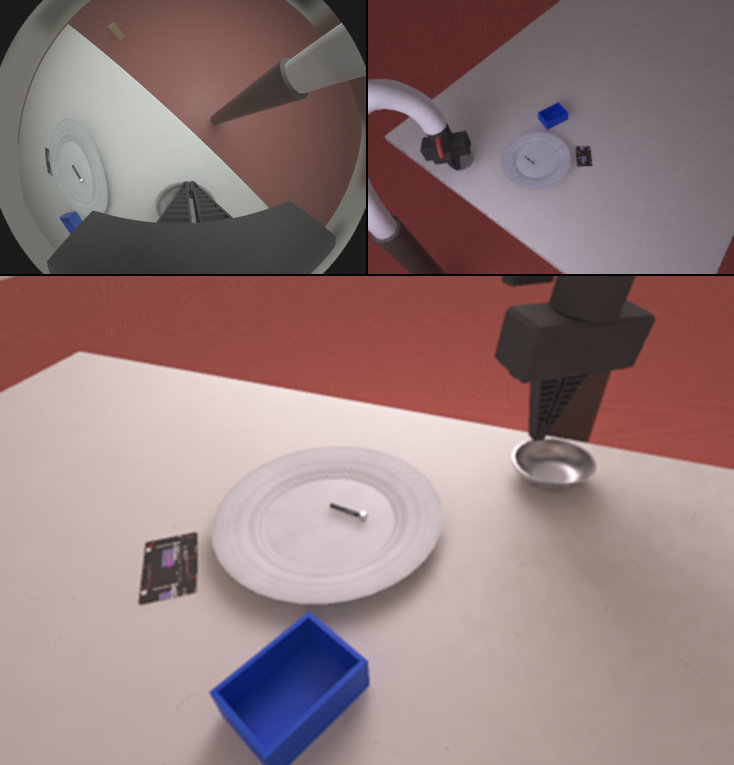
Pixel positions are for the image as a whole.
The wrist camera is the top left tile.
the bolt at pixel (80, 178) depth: 18.4 cm
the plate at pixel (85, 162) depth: 18.8 cm
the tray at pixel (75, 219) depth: 18.5 cm
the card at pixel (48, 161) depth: 20.6 cm
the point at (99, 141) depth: 18.8 cm
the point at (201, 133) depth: 100.0 cm
